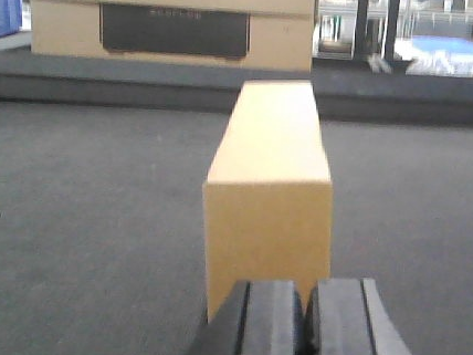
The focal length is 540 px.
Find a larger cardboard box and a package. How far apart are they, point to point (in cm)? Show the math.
Larger cardboard box: pixel (174, 6), depth ≈ 91.1 cm
Package: pixel (267, 196), depth ≈ 22.8 cm
Difference in the image plane ≈ 33.7 cm
Depth difference = 91.1 - 22.8 = 68.3 cm
Straight-line distance = √(difference in the image plane² + depth difference²) = √(33.7² + 68.3²) = 76.2 cm
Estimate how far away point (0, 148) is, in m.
0.705
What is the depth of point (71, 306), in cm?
38.9
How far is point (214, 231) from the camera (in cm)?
23.4
